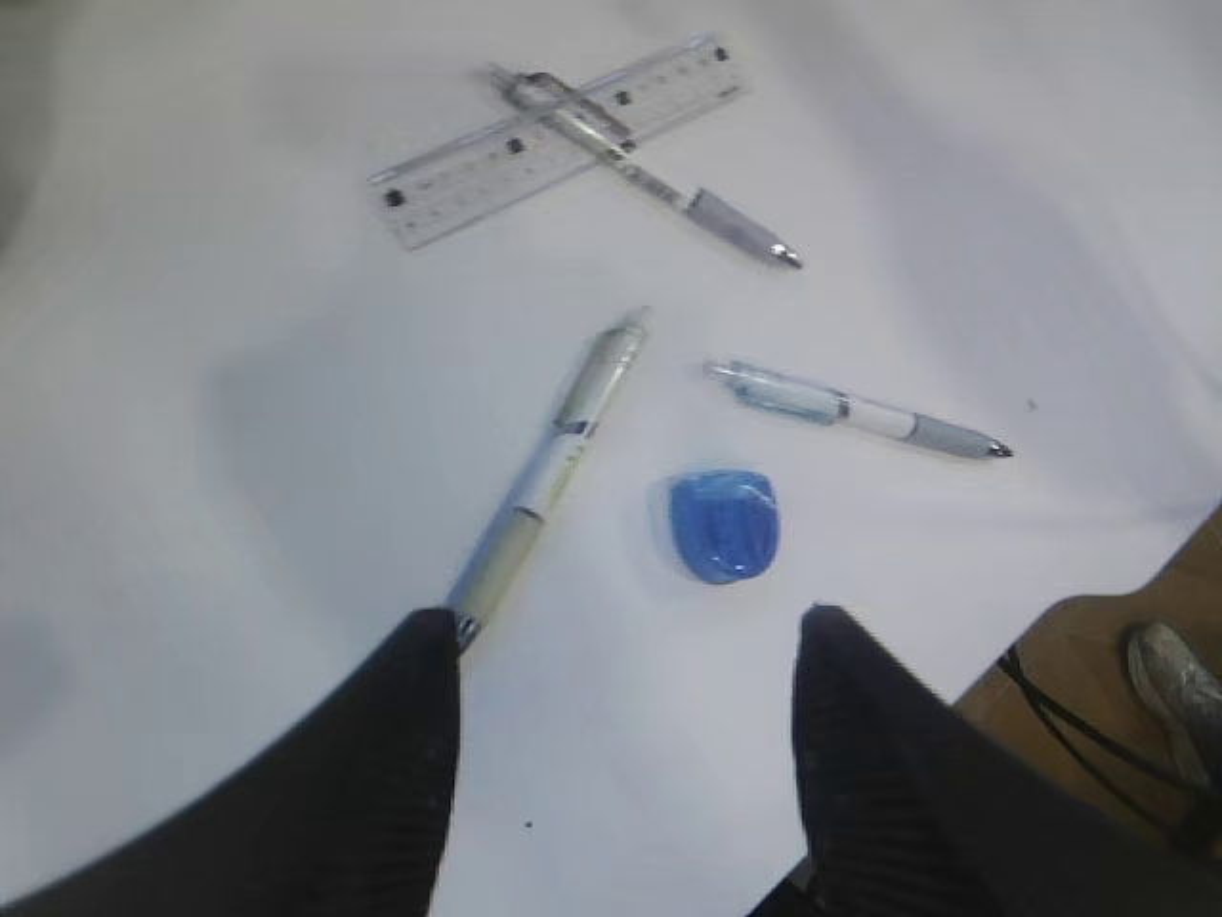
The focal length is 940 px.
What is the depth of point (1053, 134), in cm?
49.0
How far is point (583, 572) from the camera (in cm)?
32.3
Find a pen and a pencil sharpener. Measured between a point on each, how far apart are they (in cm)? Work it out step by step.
Pen: pixel (766, 390), depth ≈ 36.5 cm
Pencil sharpener: pixel (722, 511), depth ≈ 33.3 cm
Gap in the image plane ≈ 4.9 cm
Depth gap = 36.5 - 33.3 = 3.2 cm
Straight-line distance = √(gap in the image plane² + depth gap²) = √(4.9² + 3.2²) = 5.9 cm
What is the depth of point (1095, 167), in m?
0.50
